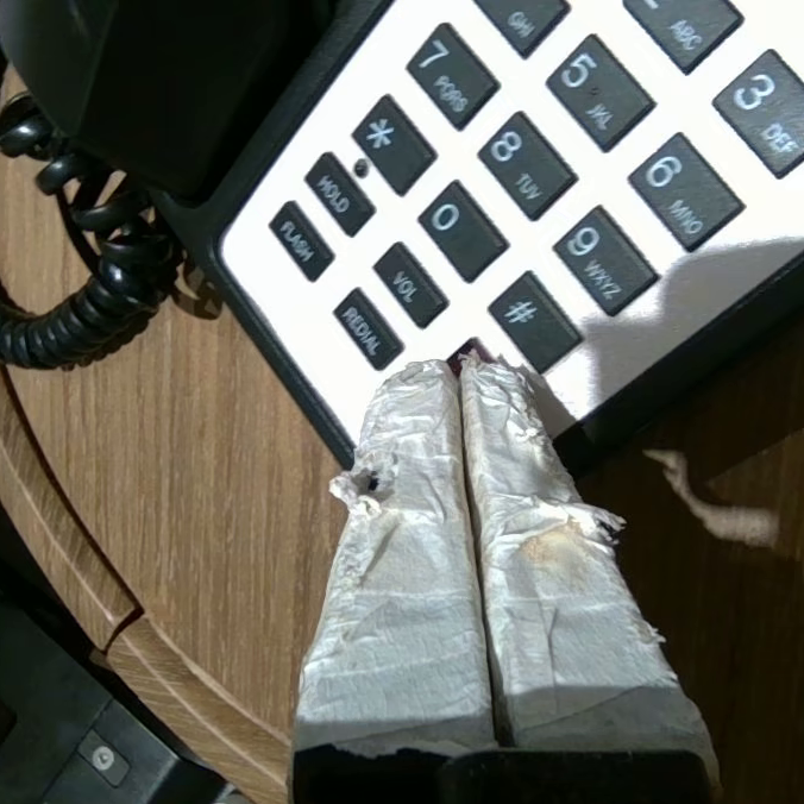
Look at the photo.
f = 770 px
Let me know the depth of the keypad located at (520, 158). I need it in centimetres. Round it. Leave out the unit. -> 12
